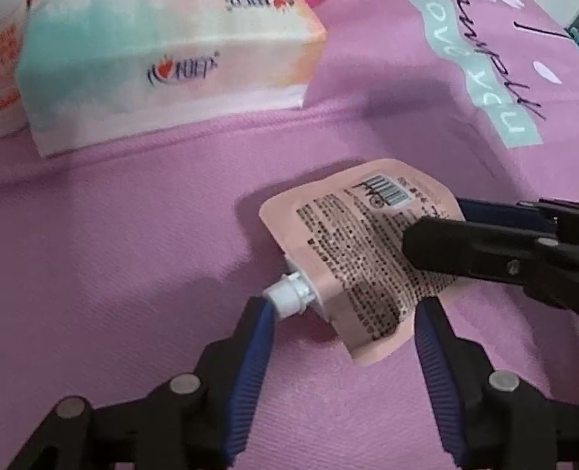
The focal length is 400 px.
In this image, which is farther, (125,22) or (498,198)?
(498,198)

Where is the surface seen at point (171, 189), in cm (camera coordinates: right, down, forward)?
(-4.9, -1.8, 15.9)

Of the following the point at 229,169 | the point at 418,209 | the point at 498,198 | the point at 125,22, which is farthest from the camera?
the point at 498,198

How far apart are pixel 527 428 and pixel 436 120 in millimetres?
196

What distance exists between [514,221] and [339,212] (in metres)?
0.076

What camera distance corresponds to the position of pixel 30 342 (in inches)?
4.69

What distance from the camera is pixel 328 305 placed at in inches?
5.18

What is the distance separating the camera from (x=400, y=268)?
0.140m

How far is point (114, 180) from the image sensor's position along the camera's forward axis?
0.507ft

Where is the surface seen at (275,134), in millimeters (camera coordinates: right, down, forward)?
(-7, -48, 184)

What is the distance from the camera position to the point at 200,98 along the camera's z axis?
0.156 meters

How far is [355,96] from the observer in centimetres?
20.7

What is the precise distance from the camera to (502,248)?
11.4cm

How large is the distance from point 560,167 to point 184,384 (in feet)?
0.900

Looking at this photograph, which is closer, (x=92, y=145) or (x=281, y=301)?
(x=281, y=301)

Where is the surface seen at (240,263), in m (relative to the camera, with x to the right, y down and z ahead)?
(-0.019, 0.011, 0.153)

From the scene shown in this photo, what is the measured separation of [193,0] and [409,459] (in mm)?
197

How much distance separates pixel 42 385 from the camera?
0.114 meters

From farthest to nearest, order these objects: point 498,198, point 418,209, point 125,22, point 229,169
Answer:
1. point 498,198
2. point 229,169
3. point 418,209
4. point 125,22

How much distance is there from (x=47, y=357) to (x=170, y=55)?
11.7 cm

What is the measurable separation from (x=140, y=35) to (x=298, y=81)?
7.7cm

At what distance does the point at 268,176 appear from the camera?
0.173 metres
